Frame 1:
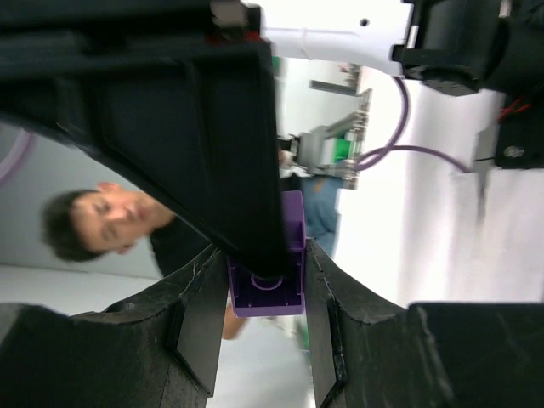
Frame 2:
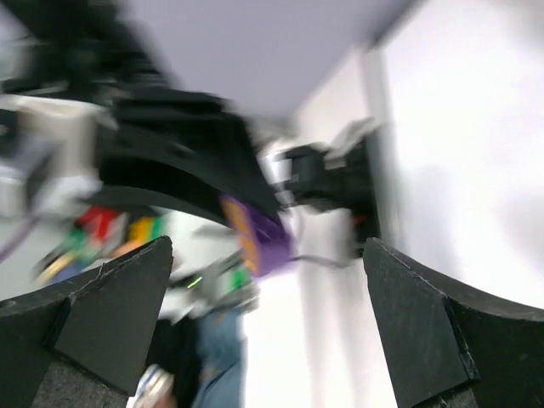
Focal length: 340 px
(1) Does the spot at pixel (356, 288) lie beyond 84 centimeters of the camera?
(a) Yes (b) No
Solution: (b)
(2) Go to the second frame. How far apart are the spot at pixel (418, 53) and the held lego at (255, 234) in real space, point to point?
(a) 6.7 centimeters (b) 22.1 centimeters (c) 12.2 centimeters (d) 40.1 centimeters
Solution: (d)
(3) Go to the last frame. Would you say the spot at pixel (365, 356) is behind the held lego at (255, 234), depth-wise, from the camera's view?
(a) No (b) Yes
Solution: (b)
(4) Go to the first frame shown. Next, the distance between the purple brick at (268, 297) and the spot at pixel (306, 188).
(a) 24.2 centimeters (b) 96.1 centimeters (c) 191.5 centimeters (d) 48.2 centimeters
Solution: (b)
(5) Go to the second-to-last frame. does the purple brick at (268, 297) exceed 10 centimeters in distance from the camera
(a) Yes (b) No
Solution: (a)
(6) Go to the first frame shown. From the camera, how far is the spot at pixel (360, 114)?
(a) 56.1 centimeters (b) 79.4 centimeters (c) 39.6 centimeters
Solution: (b)
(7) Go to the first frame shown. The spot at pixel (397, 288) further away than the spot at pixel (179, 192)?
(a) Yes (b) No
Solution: (a)
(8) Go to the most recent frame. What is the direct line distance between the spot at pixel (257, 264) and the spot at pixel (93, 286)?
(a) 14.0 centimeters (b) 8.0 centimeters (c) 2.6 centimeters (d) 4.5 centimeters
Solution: (a)
